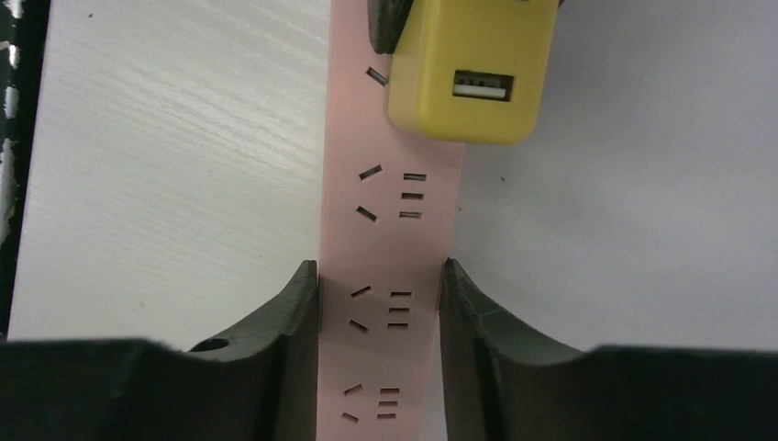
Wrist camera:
- Horizontally in the frame, is the hand to the right or left of the plug?
- Left.
- vertically in the picture, does the pink plastic power strip go down or up to reach the plug?
- Up.
- Looking at this image, if the gripper moves 2 cm forward, will the fingertips travel beyond the pink plastic power strip? Return a boolean.
- True
